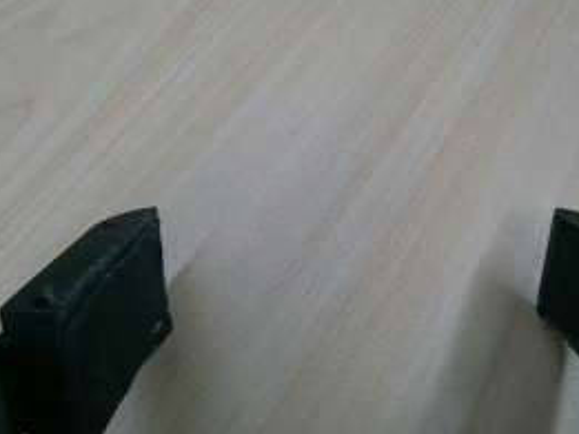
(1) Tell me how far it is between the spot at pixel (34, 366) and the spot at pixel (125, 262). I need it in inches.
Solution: 0.8in
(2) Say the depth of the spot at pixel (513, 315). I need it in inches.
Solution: 4.0in
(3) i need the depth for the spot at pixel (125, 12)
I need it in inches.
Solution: 5.7in
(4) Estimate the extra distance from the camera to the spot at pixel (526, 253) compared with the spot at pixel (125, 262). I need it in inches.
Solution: 1.2in
